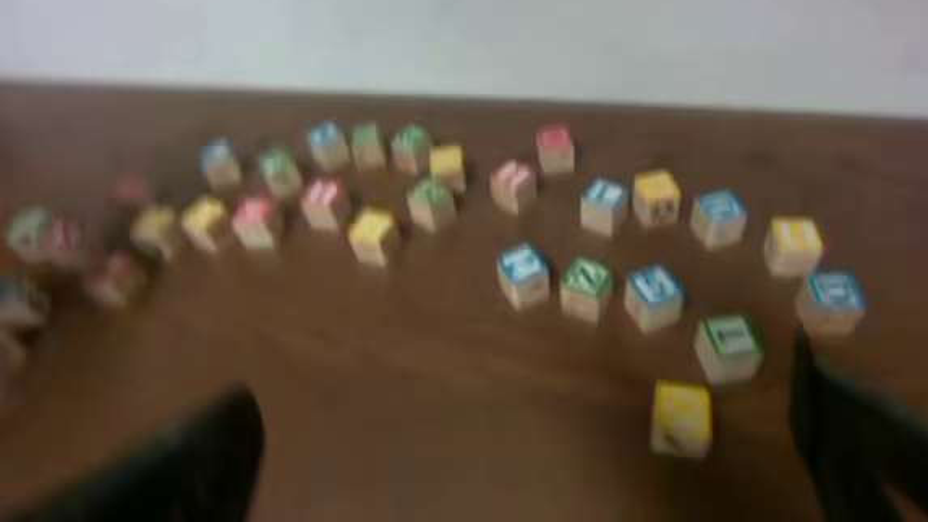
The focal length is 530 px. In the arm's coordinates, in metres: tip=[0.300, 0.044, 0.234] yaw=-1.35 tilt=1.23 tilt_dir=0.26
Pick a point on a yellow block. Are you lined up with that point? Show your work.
Yellow block: at (656, 187)
Going straight down, the gripper lands: below the picture
Error right in the picture: about 0.100 m
Error up in the picture: about 0.298 m
Picture right, in the arm's axes = (cos(yaw), sin(yaw)) = (cos(-1.35), sin(-1.35)) = (0.219, -0.976)
Picture up, in the arm's axes = (-sin(yaw), cos(yaw)) = (0.976, 0.219)
Move = error right * picture right + error up * picture up = 0.100 * (0.219, -0.976) + 0.298 * (0.976, 0.219) = (0.313, -0.032) m
Target = tip + move = (0.300, 0.044) + (0.313, -0.032) = (0.613, 0.012) m
Length of the move = sqrt(0.313^2 + (-0.032)^2) = 0.315 m
Lined up (within 0.02 m)? 0.315 >= 0.02, so no
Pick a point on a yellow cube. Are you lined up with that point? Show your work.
Yellow cube: at (682, 414)
Going straight down, the gripper lands: below the picture
Error right in the picture: about 0.080 m
Error up in the picture: about 0.102 m
Picture right, in the arm's axes = (cos(yaw), sin(yaw)) = (cos(-1.35), sin(-1.35)) = (0.219, -0.976)
Picture up, in the arm's axes = (-sin(yaw), cos(yaw)) = (0.976, 0.219)
Move = error right * picture right + error up * picture up = 0.080 * (0.219, -0.976) + 0.102 * (0.976, 0.219) = (0.117, -0.056) m
Target = tip + move = (0.300, 0.044) + (0.117, -0.056) = (0.417, -0.012) m
Length of the move = sqrt(0.117^2 + (-0.056)^2) = 0.130 m
Lined up (within 0.02 m)? 0.130 >= 0.02, so no
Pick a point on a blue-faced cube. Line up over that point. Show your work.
Blue-faced cube: at (830, 302)
Going straight down, the gripper lands: below the picture
Error right in the picture: about 0.193 m
Error up in the picture: about 0.175 m
Picture right, in the arm's axes = (cos(yaw), sin(yaw)) = (cos(-1.35), sin(-1.35)) = (0.219, -0.976)
Picture up, in the arm's axes = (-sin(yaw), cos(yaw)) = (0.976, 0.219)
Move = error right * picture right + error up * picture up = 0.193 * (0.219, -0.976) + 0.175 * (0.976, 0.219) = (0.213, -0.150) m
Target = tip + move = (0.300, 0.044) + (0.213, -0.150) = (0.513, -0.106) m
Length of the move = sqrt(0.213^2 + (-0.150)^2) = 0.261 m
Lined up before moving (within 0.02 m)? 0.261 >= 0.02, so no
